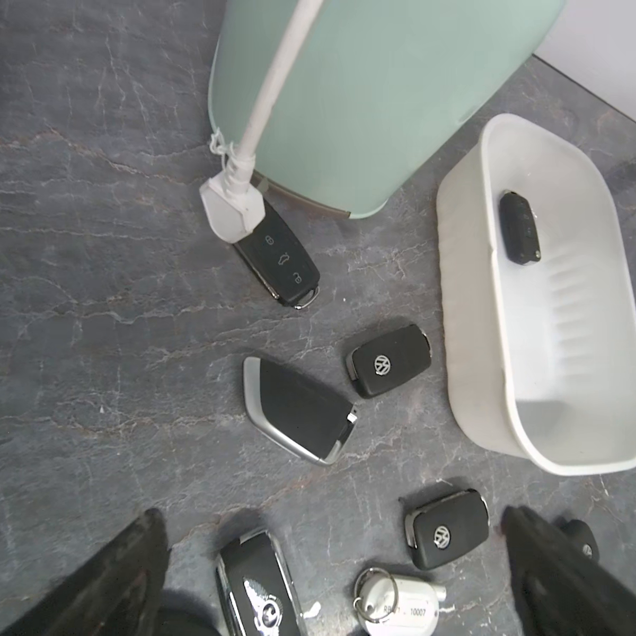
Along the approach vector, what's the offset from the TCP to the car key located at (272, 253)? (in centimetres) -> ~14.9 cm
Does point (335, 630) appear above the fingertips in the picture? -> no
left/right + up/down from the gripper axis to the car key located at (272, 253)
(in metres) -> left by 0.037 m, then up by 0.025 m
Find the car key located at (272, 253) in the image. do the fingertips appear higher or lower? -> lower
